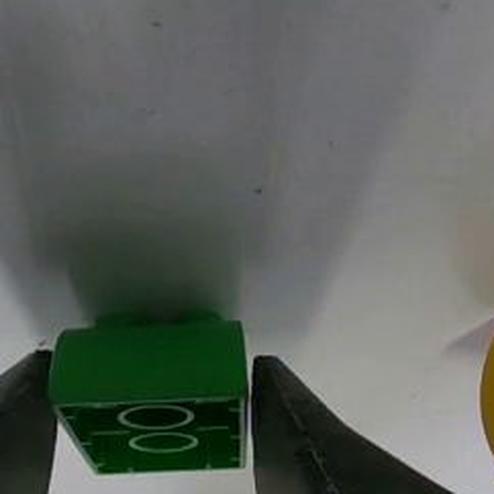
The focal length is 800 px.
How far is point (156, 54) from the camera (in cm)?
8.9
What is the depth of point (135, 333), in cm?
13.3
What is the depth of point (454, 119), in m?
0.100
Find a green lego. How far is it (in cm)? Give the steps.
Pixel: (147, 399)
Edge pixels: (52, 400), (247, 391)
Apparent size = sqrt((247 - 52)^2 + (400 - 391)^2) = 195 px
True size ≈ 3.1 cm
Distance = focal length * true size / apparent size = 800 * 3.1 / 195 = 12.7 cm
